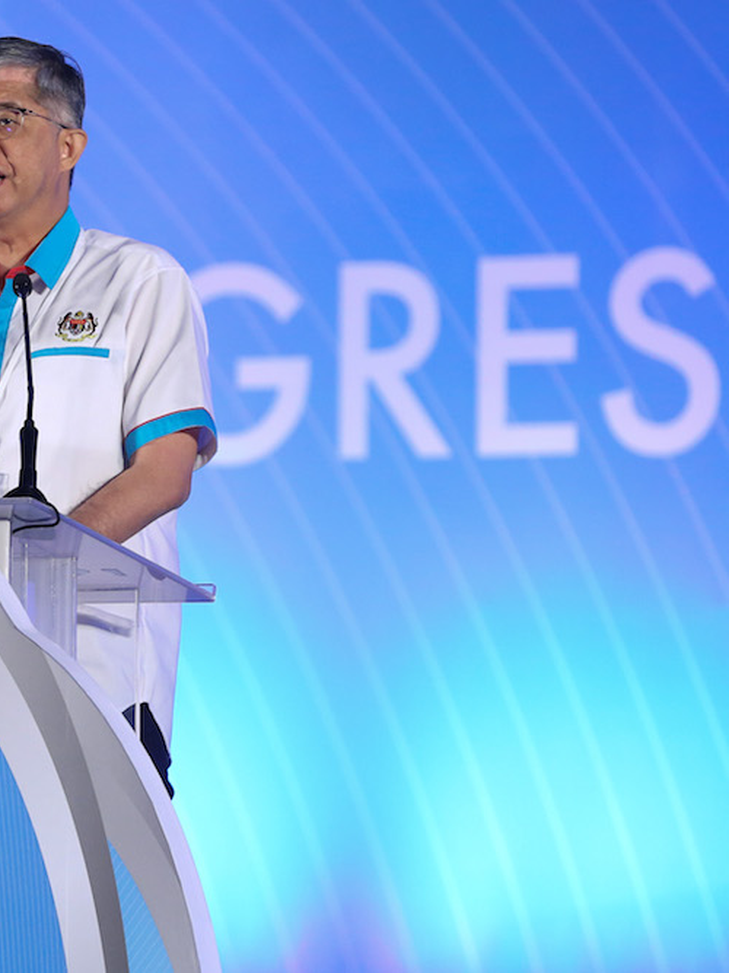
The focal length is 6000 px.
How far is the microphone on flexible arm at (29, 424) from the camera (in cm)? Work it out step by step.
Endpoints: (16, 273), (33, 500)
Real size ≈ 31.9 cm
Size in pixels = √((33 − 16)² + (500 − 273)²) = 228 px
Depth = focal length × real size ÷ size in pixels = 6000 × 31.9 ÷ 228 = 839.5 cm
